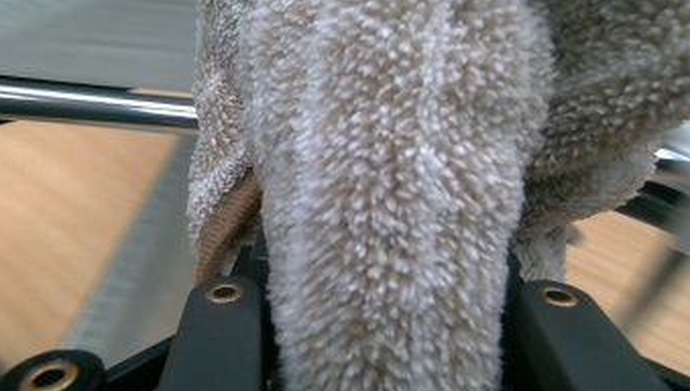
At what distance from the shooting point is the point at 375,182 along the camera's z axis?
6.5 cm

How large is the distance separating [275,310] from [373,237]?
21mm

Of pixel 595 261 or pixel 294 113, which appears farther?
pixel 595 261

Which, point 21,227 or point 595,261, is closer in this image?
point 21,227

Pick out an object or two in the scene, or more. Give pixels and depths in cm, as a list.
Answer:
- cloth [397,210]: 6.4 cm

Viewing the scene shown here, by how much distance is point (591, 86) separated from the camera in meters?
0.075

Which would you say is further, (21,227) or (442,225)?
(21,227)

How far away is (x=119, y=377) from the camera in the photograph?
0.209 feet

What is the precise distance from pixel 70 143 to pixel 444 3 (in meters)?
0.504

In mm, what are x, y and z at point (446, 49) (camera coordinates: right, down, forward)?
(15, -22, 67)

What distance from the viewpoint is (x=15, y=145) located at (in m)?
0.448

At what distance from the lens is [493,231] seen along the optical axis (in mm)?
68

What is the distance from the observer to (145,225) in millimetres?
371

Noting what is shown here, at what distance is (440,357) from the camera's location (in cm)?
6.5

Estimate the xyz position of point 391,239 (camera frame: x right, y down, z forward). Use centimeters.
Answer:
(0.7, 0.6, 6.4)

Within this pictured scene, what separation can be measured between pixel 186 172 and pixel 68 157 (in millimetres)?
121

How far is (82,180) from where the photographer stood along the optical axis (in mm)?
412

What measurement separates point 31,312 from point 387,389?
0.311 meters
